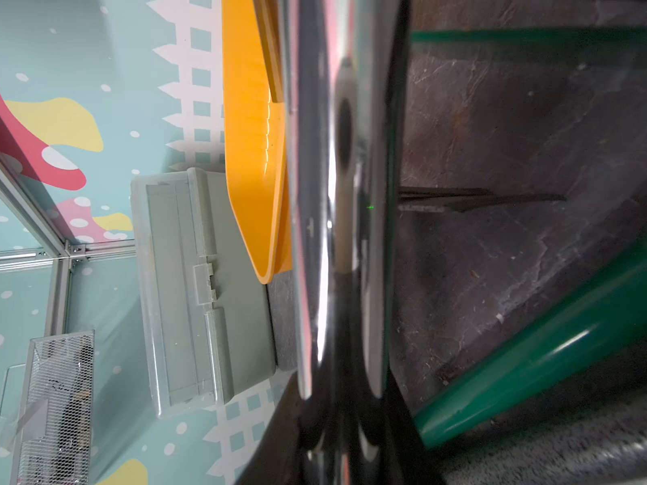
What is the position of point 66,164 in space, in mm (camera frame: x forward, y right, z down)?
(554, -500, -142)

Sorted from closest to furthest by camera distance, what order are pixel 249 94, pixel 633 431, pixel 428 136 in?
pixel 633 431, pixel 428 136, pixel 249 94

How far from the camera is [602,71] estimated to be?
0.312ft

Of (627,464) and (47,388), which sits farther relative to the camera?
(47,388)

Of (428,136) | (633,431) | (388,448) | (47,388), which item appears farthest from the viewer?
(47,388)

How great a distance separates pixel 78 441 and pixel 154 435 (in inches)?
6.28

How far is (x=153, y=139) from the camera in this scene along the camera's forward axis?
1.849 feet

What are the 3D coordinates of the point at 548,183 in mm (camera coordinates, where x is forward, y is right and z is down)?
(115, 101, -25)

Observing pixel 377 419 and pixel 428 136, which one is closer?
pixel 377 419

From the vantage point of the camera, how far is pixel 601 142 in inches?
3.86

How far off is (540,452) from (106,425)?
2.532 feet

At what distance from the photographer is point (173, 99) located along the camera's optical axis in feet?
1.683

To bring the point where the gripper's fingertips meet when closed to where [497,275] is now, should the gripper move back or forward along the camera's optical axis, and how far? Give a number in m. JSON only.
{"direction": "forward", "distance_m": 0.045}

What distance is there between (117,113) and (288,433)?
0.625 m

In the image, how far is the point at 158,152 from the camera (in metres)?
0.590

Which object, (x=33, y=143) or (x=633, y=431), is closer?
(x=633, y=431)

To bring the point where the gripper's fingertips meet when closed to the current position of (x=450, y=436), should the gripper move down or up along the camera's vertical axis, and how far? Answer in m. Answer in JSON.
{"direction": "down", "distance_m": 0.058}

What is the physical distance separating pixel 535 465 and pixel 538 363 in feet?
0.137

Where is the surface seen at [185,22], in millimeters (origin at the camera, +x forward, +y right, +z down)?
(424, -213, -319)

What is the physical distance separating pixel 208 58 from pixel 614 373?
59.6 centimetres

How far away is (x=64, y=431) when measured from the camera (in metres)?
0.476

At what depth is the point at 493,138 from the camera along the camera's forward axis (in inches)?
5.28

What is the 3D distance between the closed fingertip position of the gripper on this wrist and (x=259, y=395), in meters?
0.695

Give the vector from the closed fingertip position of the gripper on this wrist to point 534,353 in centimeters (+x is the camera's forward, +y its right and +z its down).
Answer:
(0.9, 7.9, -0.7)

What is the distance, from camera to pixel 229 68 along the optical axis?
1.200ft

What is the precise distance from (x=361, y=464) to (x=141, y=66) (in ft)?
1.931

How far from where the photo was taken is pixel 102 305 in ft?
2.279
